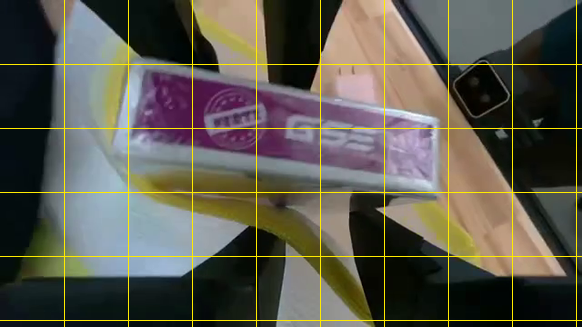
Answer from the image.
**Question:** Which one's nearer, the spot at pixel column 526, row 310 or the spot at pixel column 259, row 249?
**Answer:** Of the two, the spot at pixel column 526, row 310 and the spot at pixel column 259, row 249, the one nearest the camera is the spot at pixel column 526, row 310.

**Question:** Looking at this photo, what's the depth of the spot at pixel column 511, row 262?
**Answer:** In this image, the depth of the spot at pixel column 511, row 262 is roughly 25 cm.

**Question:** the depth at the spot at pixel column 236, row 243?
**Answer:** The spot at pixel column 236, row 243 sits 7 cm from the camera.

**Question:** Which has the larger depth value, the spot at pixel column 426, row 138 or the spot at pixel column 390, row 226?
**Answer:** Comparing the spot at pixel column 390, row 226 and the spot at pixel column 426, row 138, the more distant object is the spot at pixel column 390, row 226.

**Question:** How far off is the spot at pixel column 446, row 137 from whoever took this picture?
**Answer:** The spot at pixel column 446, row 137 appears at a camera distance of 27 cm.

